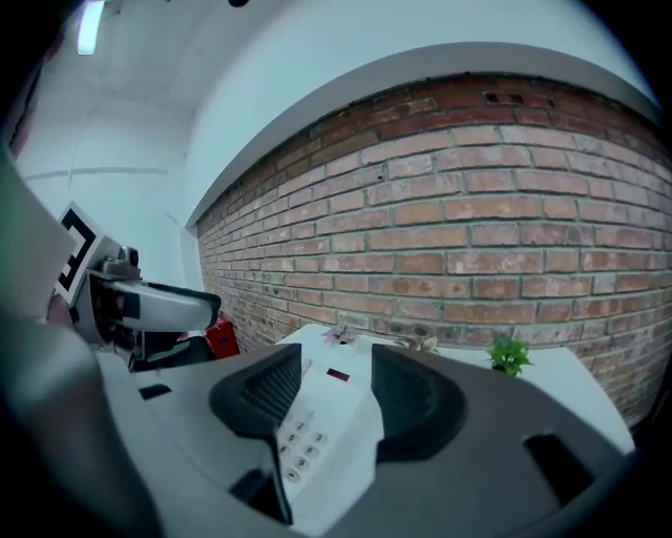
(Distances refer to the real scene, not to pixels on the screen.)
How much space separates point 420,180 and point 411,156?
67mm

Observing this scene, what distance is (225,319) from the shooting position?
1.04m

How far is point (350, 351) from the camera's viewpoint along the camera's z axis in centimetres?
34.4

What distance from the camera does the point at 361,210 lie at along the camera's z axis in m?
0.40

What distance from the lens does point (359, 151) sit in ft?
1.24

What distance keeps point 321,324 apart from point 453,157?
0.60 metres

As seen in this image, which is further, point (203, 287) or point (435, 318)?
point (203, 287)

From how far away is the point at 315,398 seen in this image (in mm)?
182

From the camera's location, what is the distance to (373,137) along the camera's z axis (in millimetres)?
350

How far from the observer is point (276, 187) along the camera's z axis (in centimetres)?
57.2

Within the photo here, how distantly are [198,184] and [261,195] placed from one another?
66.9cm

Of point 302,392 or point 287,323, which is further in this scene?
point 287,323

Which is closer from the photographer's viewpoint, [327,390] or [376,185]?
[327,390]

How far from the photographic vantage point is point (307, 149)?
470 mm

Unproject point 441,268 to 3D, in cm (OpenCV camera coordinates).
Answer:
(23.6, 0.4, 31.5)

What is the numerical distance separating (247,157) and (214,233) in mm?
792

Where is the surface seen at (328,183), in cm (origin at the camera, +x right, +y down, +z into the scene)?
(-2.3, -25.2, 44.6)

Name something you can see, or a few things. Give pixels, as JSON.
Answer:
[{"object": "phone", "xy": [314, 426]}]
